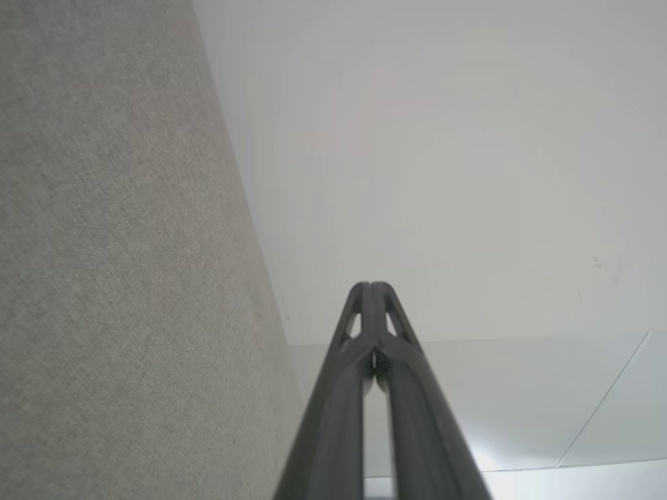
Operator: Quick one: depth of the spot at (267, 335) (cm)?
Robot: I'd estimate 42.5 cm.
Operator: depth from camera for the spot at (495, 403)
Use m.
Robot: Close to 0.876 m.
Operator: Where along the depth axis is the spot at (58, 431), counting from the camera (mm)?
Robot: Close to 169 mm.
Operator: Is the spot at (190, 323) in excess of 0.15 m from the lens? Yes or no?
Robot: Yes.
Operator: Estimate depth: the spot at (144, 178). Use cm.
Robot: 22.6 cm from the camera.
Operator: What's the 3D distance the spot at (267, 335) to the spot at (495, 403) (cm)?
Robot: Around 74.7 cm, point to point.
